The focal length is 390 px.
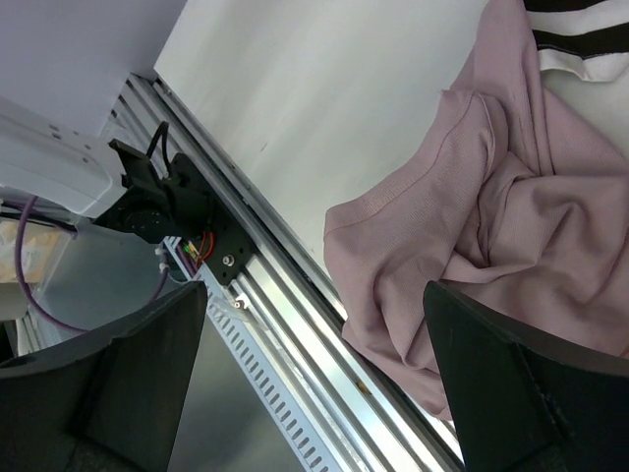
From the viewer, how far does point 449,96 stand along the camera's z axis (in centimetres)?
31.0

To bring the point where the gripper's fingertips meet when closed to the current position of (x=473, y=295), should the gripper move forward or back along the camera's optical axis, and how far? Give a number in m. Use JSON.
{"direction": "forward", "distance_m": 0.137}

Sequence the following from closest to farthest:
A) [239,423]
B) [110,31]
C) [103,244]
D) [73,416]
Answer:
[73,416] → [239,423] → [110,31] → [103,244]

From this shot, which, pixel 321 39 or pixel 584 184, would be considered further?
pixel 321 39

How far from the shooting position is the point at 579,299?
0.268 meters

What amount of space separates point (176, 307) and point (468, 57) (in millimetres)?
331

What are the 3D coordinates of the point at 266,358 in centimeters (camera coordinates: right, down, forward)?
(-5.9, 13.4, 43.8)

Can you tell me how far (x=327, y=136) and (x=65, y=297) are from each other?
60.9cm

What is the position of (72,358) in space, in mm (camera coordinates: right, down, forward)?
(-49, 24, 76)

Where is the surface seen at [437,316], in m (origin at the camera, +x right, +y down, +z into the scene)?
(0.041, 0.026, 0.133)

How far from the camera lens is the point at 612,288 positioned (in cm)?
26.8

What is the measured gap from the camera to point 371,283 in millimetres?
293

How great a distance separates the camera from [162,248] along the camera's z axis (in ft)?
1.823

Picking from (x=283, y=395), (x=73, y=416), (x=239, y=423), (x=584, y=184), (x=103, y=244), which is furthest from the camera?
(x=103, y=244)

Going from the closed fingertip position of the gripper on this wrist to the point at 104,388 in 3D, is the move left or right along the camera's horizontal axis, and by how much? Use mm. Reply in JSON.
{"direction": "left", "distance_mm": 43}

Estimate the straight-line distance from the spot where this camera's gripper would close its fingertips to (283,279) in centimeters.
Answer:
28.8

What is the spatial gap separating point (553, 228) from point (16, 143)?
0.395 metres

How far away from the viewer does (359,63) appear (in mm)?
395

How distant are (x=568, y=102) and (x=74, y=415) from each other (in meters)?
0.352

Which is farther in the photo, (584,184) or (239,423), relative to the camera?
(239,423)

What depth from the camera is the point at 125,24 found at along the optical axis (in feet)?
1.893

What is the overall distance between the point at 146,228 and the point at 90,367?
36.9 cm

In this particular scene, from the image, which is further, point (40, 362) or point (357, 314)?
point (357, 314)

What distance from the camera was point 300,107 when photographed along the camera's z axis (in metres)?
0.434

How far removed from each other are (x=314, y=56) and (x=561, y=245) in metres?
0.315

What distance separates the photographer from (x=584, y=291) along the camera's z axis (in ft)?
0.883

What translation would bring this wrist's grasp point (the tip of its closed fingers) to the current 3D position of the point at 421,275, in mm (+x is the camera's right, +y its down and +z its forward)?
(78, 7, 138)
